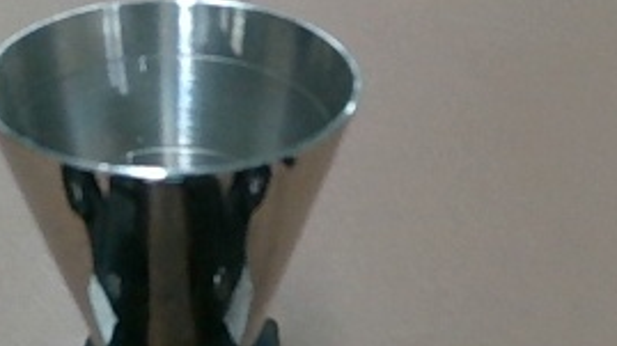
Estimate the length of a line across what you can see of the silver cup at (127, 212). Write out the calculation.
Physical span ≈ 3.6 cm
Edges: (11, 168), (281, 272)
Span in pixels = √((281 − 11)² + (272 − 168)²) = 289 px
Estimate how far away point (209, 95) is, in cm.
13.3
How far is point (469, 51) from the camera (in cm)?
36.3
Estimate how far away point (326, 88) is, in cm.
11.8
